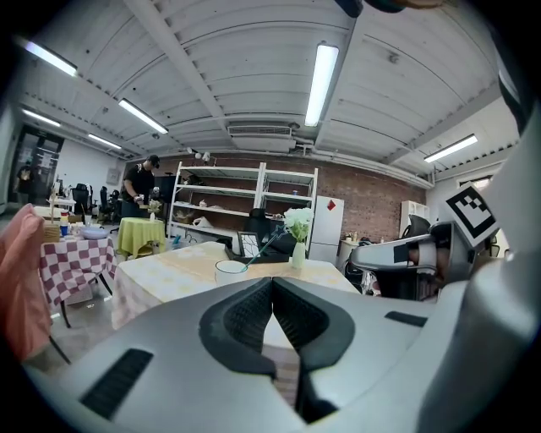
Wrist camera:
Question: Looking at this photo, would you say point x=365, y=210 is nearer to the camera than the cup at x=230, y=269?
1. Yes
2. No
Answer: 2.

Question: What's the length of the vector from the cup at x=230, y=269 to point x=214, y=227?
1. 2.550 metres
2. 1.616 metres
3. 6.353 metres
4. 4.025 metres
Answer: 1.

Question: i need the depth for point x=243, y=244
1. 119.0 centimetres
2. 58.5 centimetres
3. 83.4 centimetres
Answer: 2.

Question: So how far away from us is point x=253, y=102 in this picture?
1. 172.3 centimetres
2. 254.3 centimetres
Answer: 1.

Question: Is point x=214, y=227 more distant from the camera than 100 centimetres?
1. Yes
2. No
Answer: 1.

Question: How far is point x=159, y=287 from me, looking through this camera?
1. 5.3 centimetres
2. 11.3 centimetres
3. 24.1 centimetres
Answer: 3.

